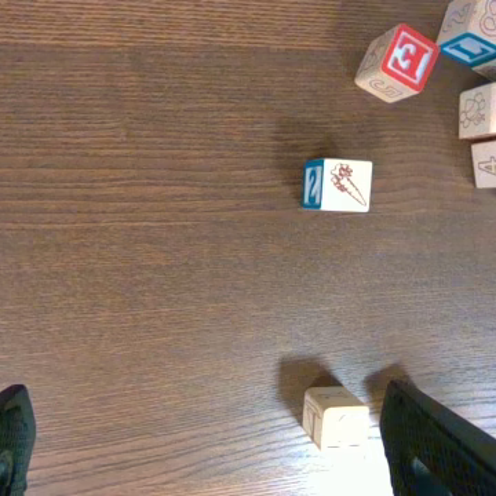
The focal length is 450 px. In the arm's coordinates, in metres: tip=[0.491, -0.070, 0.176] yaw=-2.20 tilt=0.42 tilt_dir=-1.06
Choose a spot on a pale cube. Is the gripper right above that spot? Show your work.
Pale cube: pixel (336, 416)
Going straight down, the gripper lands at: (155, 280)
Offset right in the picture ≈ 0.109 m
Offset up in the picture ≈ -0.084 m
Picture right, in the arm's axes = (cos(yaw), sin(yaw)) = (cos(-2.20), sin(-2.20)) = (-0.589, -0.808)
Picture up, in the arm's axes = (-sin(yaw), cos(yaw)) = (0.808, -0.589)
Move = offset right × picture right + offset up × picture up = 0.109 × (-0.589, -0.808) + (-0.084) × (0.808, -0.589) = (-0.132, -0.039) m
New position = tip + move = (0.491, -0.070) + (-0.132, -0.039) = (0.359, -0.109) m
Distance to move = √((-0.132)² + (-0.039)²) = 0.138 m
Lined up (within 0.02 m)? 0.138 ≥ 0.02, so no
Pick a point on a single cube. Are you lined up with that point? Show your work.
Single cube: pixel (336, 185)
Going straight down, the gripper lands at: (155, 280)
Offset right in the picture ≈ 0.102 m
Offset up in the picture ≈ 0.058 m
Picture right, in the arm's axes = (cos(yaw), sin(yaw)) = (cos(-2.20), sin(-2.20)) = (-0.589, -0.808)
Picture up, in the arm's axes = (-sin(yaw), cos(yaw)) = (0.808, -0.589)
Move = offset right × picture right + offset up × picture up = 0.102 × (-0.589, -0.808) + 0.058 × (0.808, -0.589) = (-0.013, -0.117) m
New position = tip + move = (0.491, -0.070) + (-0.013, -0.117) = (0.478, -0.187) m
Distance to move = √((-0.013)² + (-0.117)²) = 0.118 m
Lined up (within 0.02 m)? 0.118 ≥ 0.02, so no
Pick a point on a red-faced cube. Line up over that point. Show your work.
Red-faced cube: pixel (401, 62)
Going straight down, the gripper lands at: (155, 280)
Offset right in the picture ≈ 0.138 m
Offset up in the picture ≈ 0.129 m
Picture right, in the arm's axes = (cos(yaw), sin(yaw)) = (cos(-2.20), sin(-2.20)) = (-0.589, -0.808)
Picture up, in the arm's axes = (-sin(yaw), cos(yaw)) = (0.808, -0.589)
Move = offset right × picture right + offset up × picture up = 0.138 × (-0.589, -0.808) + 0.129 × (0.808, -0.589) = (0.023, -0.187) m
New position = tip + move = (0.491, -0.070) + (0.023, -0.187) = (0.514, -0.257) m
Distance to move = √(0.023² + (-0.187)²) = 0.188 m
Lined up before moving (within 0.02 m)? 0.188 ≥ 0.02, so no
